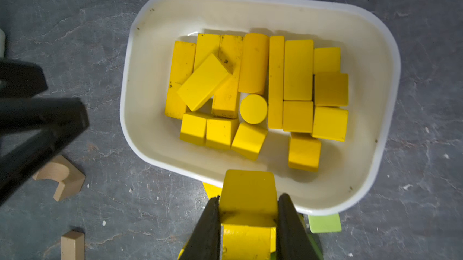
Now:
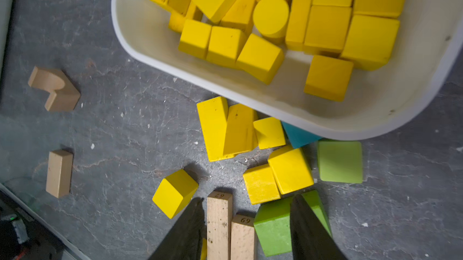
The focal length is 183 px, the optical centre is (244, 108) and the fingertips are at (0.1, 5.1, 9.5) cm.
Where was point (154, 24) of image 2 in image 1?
[154, 116]
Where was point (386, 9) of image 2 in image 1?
[338, 102]
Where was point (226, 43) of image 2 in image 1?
[221, 132]
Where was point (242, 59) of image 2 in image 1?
[235, 145]
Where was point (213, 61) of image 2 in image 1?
[212, 146]
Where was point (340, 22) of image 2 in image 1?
[306, 111]
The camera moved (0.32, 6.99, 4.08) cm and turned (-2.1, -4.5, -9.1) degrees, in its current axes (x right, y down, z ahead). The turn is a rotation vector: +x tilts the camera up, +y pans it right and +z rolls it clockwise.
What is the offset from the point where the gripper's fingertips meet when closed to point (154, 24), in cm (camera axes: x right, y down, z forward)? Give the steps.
In image 1: (154, 116)
Lens distortion: small, but non-square pixels can throw off triangulation
Depth by eye ~ 19.7 cm
Right of the camera ~ -9.7 cm
Down from the camera ~ -8.4 cm
Offset = (right, down, depth) - fingertips = (-9.7, -8.4, 19.7) - (0.1, 5.1, 9.5) = (-9.8, -13.5, 10.2) cm
Between the fingers? no
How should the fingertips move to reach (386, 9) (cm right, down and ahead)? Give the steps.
In image 1: (338, 102)
Lens distortion: small
Corrected for the turn = (338, 102) rotated by (2.1, 4.5, 9.1) degrees = (357, 112)
Shift in y = 112 - 9 = 103 px
Pixels from centre = 112 - 108 = 4 px
Depth = (focal length * move down - pixels from centre * move ahead) / shift = (183 * 6.99 - 4 * 4.08) / 103 = (1279.17 - 16.32) / 103 = 1262.85 / 103 = 12.3 cm
Right of the camera ~ 9.6 cm
Down from the camera ~ -6.2 cm
Offset = (right, down, depth) - fingertips = (9.6, -6.2, 12.3) - (0.1, 5.1, 9.5) = (9.5, -11.3, 2.8) cm
Between the fingers? no
